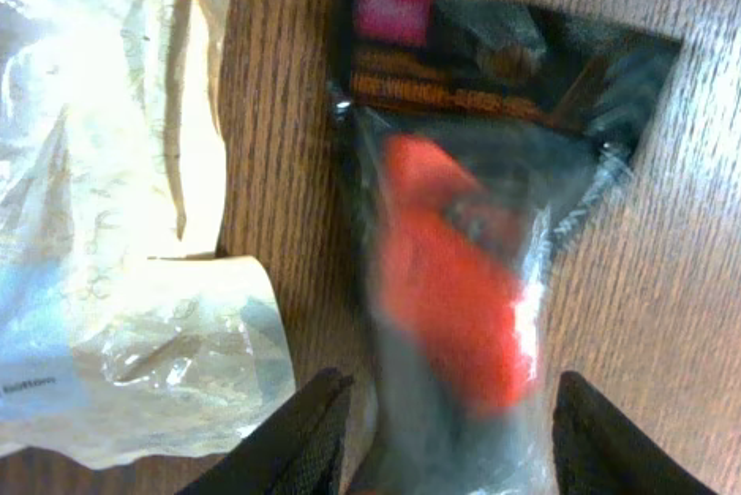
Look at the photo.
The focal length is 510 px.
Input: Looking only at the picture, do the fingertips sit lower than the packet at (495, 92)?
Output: Yes.
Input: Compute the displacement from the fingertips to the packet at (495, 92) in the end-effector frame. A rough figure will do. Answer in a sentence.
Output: For the tool tip to get to the packet at (495, 92), move it 0.01m to the right, 0.04m up and 0.06m forward.
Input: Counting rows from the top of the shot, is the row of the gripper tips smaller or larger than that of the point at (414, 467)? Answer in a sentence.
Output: The row number is smaller for the gripper tips.
